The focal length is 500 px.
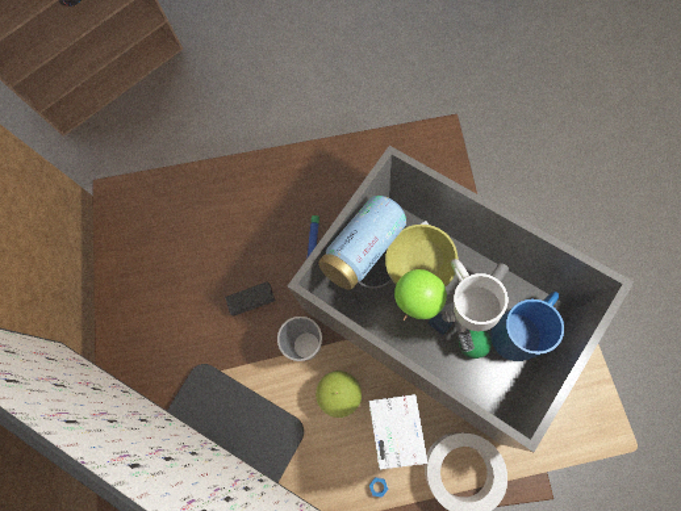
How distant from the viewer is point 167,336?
87.0cm

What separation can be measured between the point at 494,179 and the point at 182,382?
1.147m

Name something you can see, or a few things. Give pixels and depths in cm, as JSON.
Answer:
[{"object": "cup", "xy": [300, 339], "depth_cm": 84.6}, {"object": "box", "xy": [250, 298], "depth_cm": 85.9}, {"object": "mug", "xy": [477, 300], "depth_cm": 73.2}]

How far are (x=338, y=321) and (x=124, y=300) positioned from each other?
44.1cm

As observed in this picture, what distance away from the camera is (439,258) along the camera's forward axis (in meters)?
0.782

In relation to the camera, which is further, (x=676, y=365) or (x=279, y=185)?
(x=676, y=365)

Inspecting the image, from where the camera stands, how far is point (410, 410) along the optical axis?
0.647 m

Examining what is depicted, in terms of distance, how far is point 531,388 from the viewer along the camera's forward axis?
0.775 m

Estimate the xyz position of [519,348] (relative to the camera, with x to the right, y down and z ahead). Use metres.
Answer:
(0.255, 0.133, 0.720)

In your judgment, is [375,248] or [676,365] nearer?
[375,248]

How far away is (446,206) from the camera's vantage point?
2.608 ft

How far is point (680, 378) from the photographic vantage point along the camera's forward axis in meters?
1.372

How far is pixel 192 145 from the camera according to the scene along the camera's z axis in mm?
1702

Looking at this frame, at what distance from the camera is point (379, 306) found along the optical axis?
85.5 cm

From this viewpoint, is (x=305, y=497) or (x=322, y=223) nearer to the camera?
(x=305, y=497)

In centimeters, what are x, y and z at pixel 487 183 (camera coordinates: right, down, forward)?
(45.3, -22.3, 158.4)

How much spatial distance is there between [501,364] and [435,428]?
0.148 m

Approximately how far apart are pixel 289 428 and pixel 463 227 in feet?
1.403
